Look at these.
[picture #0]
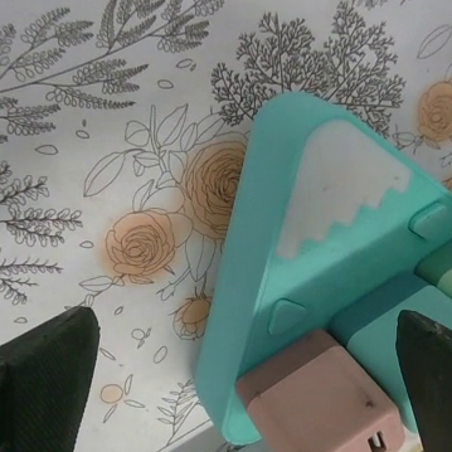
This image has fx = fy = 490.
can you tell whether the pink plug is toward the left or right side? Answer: right
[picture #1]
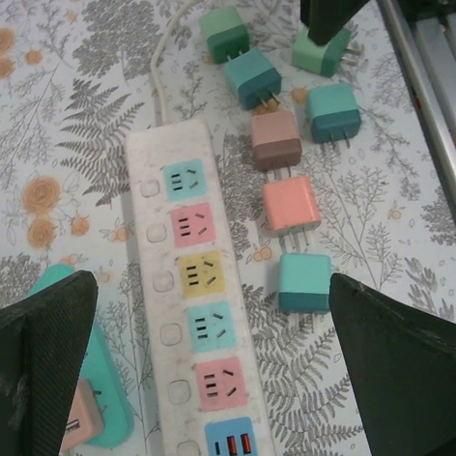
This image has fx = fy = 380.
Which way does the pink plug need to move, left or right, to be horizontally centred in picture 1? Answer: right
